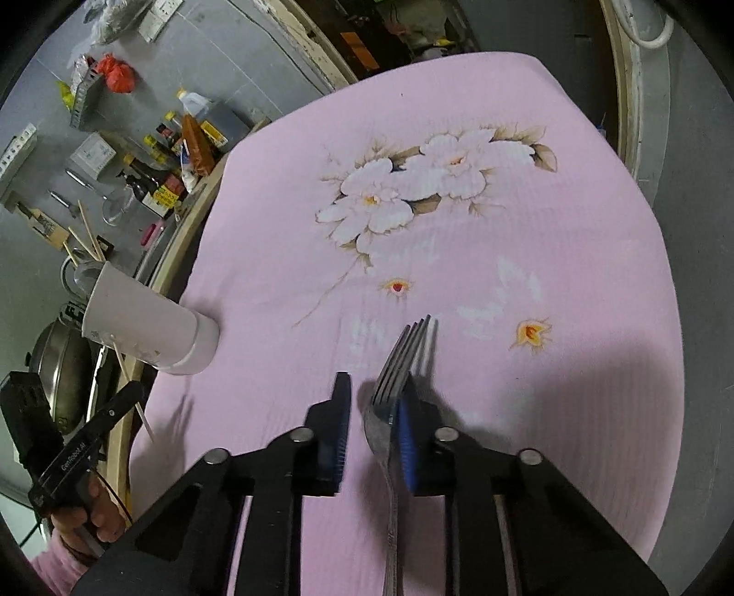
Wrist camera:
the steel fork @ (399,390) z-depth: 0.110 m
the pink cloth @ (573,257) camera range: 0.106 m
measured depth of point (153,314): 0.187 m
